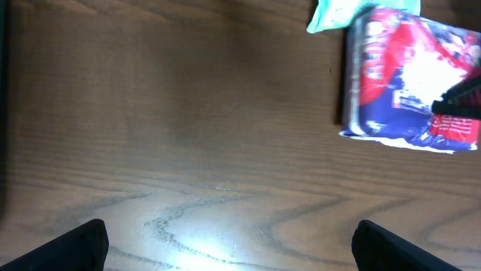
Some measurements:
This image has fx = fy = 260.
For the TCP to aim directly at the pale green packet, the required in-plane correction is 12.2 cm right and 7.8 cm up.
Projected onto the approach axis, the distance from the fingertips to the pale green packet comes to 25.3 cm.
